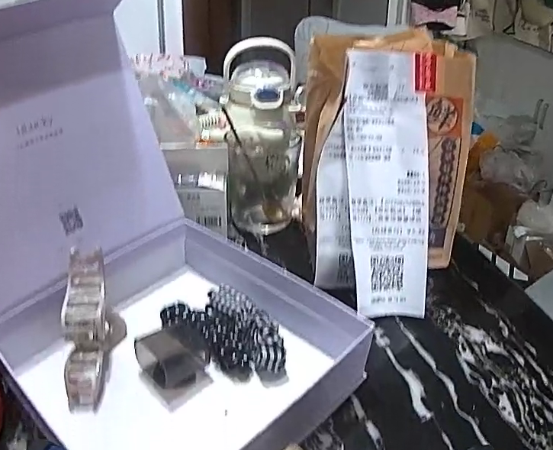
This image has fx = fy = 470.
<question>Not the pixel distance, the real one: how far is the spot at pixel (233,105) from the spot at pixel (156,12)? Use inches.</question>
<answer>21.9 inches</answer>
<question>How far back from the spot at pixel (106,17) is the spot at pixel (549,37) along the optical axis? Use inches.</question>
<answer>66.6 inches</answer>
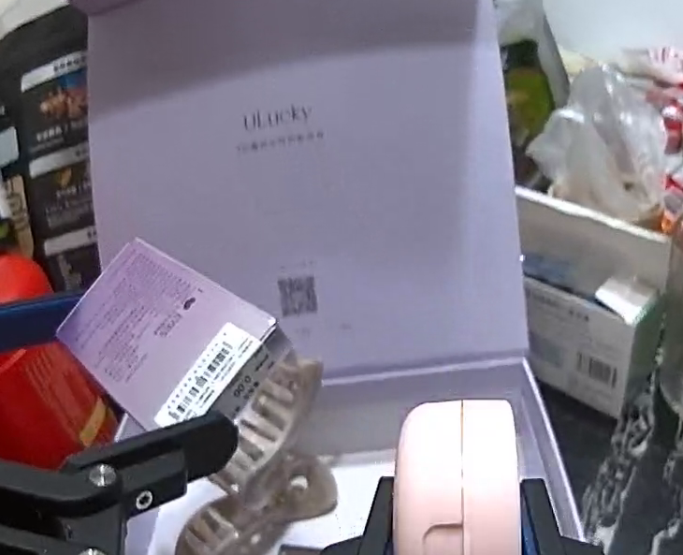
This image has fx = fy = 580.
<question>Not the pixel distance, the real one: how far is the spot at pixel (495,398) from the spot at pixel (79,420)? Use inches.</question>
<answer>8.8 inches</answer>
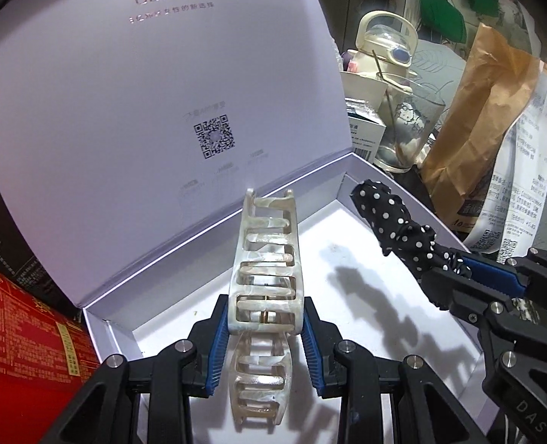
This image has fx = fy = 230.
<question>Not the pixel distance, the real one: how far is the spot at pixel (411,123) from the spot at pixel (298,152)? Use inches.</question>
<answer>7.8 inches</answer>
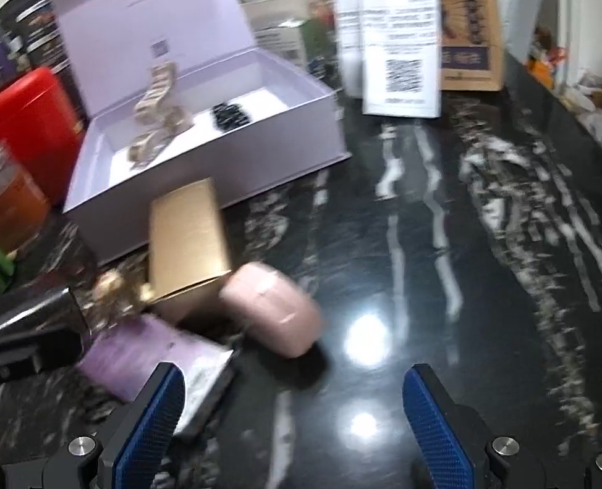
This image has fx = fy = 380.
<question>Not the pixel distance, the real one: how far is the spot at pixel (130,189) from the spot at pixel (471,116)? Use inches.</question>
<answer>12.0 inches</answer>
